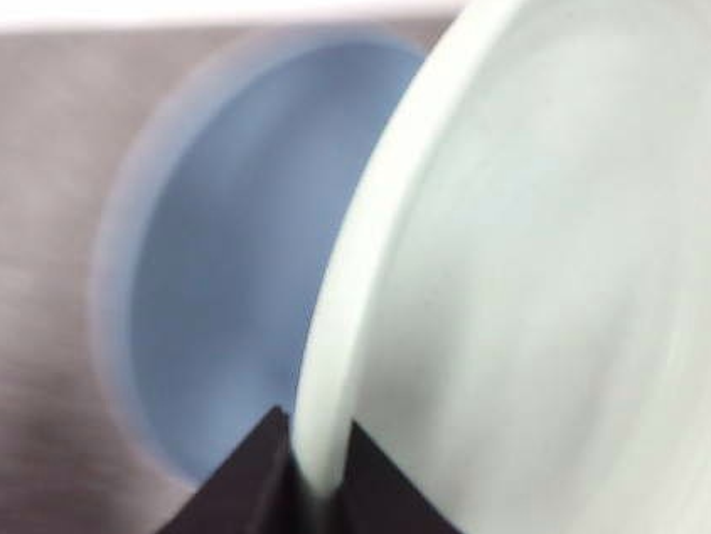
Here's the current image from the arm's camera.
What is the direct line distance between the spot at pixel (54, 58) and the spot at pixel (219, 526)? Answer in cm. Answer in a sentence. A string stretched from the spot at pixel (54, 58) to the spot at pixel (219, 526) would measure 60.2 centimeters.
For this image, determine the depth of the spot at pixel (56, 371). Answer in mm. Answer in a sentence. The estimated depth of the spot at pixel (56, 371) from the camera is 463 millimeters.
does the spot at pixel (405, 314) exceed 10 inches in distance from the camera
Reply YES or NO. NO.
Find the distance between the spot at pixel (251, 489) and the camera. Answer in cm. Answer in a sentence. The spot at pixel (251, 489) sits 9.5 centimeters from the camera.
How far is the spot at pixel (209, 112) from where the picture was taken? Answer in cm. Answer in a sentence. The spot at pixel (209, 112) sits 25.5 centimeters from the camera.
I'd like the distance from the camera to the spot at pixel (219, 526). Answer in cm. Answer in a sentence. Along the camera's viewing axis, the spot at pixel (219, 526) is 8.5 centimeters out.
